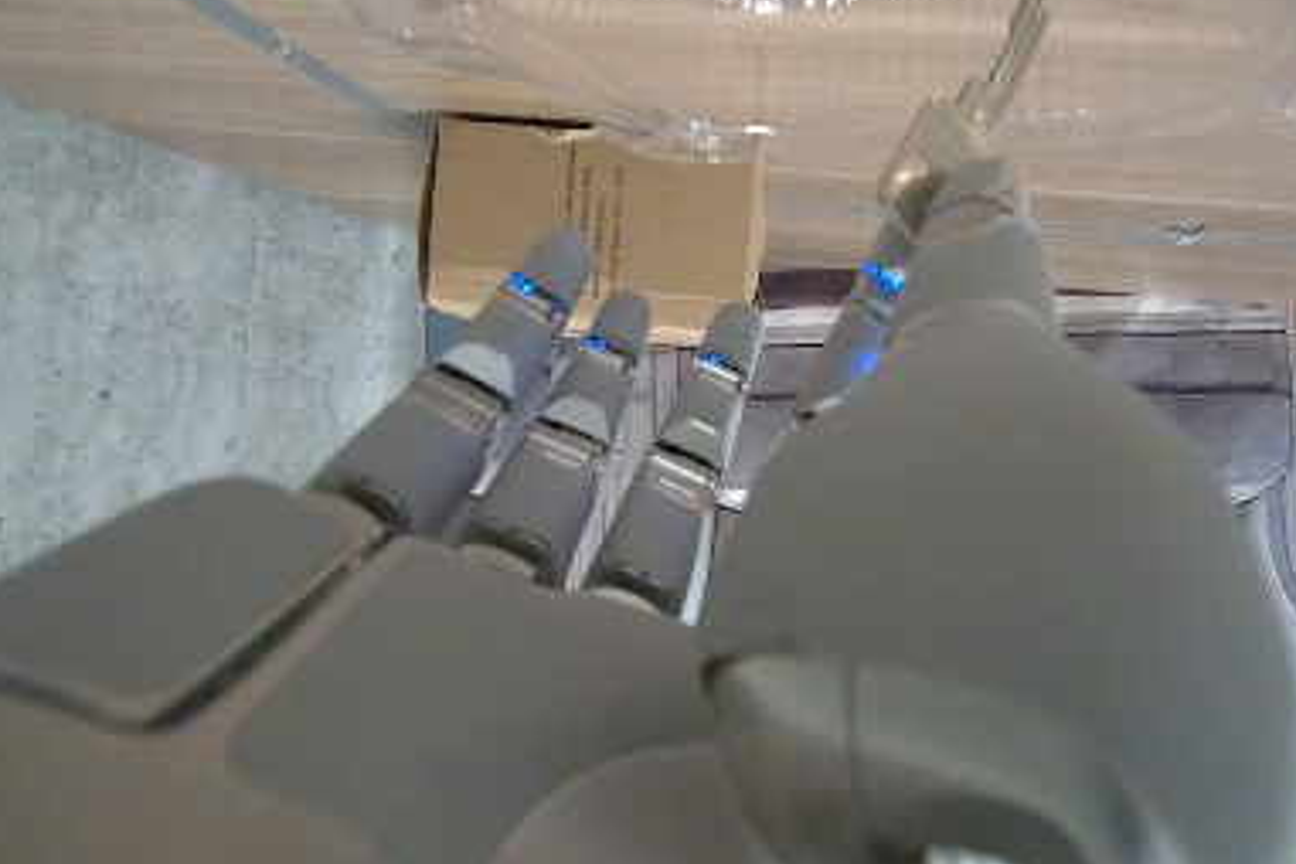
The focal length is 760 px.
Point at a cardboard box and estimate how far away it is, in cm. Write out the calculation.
Position in the image: (668, 219)
Opposite edges: (425, 210), (759, 256)
Apparent span = √((759 − 425)² + (256 − 210)²) = 337 px
Physical span ≈ 15.5 cm
Distance from the camera = focal length × physical span / apparent span = 760 × 15.5 / 337 = 35.0 cm
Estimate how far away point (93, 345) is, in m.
0.459
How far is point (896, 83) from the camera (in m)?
0.260
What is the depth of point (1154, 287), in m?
0.661
